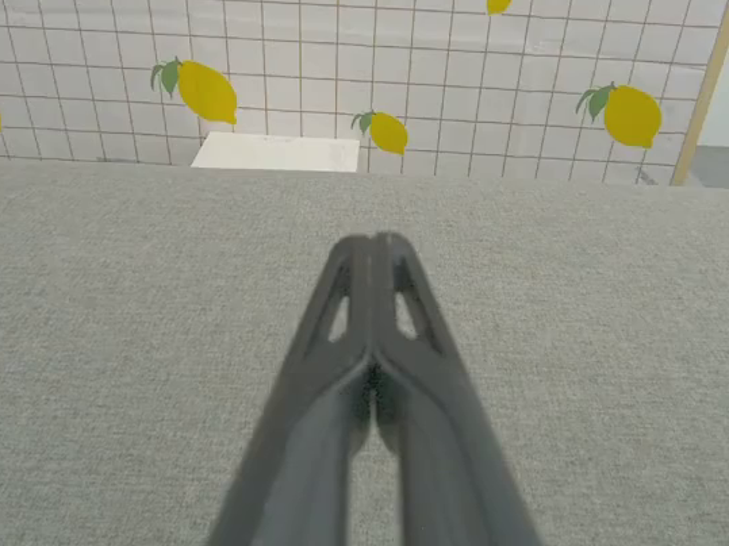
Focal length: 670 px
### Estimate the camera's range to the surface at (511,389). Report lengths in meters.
about 0.278 meters

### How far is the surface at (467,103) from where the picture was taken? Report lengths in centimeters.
about 91.8 centimeters

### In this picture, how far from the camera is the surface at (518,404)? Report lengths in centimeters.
about 27.1 centimeters

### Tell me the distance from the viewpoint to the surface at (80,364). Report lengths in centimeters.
about 28.3 centimeters

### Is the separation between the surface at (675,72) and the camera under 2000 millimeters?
yep

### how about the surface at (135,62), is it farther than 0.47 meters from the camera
yep

